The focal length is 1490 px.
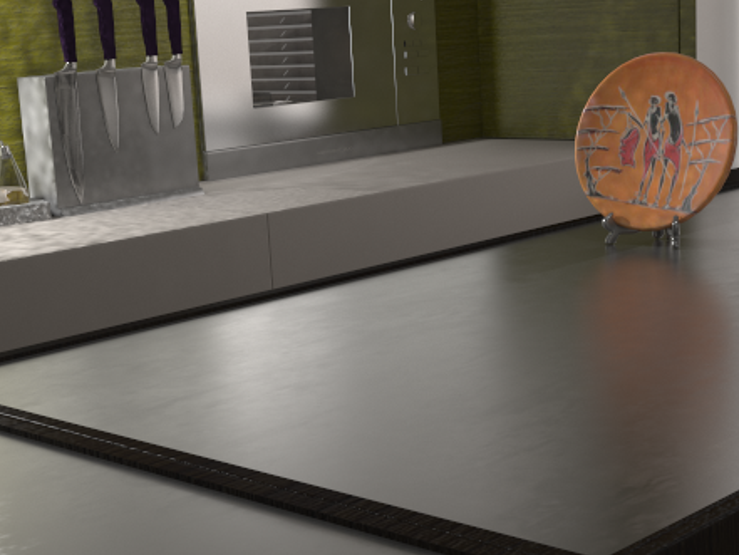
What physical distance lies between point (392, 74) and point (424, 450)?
2.33 metres

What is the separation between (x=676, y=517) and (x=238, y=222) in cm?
159

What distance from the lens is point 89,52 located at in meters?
2.60

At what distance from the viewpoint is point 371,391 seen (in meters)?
1.01

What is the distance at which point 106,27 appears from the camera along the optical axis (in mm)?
2434

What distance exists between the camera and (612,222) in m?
1.55

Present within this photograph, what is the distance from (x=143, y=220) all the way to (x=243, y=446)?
1.45 meters

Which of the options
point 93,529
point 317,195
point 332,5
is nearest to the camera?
point 93,529

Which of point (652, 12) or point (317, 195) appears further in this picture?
point (652, 12)

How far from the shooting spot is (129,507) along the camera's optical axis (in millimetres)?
793

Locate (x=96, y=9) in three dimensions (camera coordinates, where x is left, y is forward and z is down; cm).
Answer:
(47, 261, -46)

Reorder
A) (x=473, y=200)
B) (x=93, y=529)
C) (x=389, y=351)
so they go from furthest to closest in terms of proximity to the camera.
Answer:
(x=473, y=200), (x=389, y=351), (x=93, y=529)

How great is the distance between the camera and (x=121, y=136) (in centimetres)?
248

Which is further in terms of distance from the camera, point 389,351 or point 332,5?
point 332,5

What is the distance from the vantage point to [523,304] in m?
1.27

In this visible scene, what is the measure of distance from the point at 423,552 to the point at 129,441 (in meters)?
0.27

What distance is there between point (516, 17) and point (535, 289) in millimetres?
2014

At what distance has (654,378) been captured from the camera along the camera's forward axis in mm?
1000

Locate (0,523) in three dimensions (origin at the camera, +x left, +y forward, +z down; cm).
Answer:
(19, 78, 13)

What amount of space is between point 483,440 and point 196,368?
302 mm

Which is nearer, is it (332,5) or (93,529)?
(93,529)

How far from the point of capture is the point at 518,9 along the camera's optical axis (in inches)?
128

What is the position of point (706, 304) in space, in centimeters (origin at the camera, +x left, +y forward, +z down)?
(-28, 123, 2)
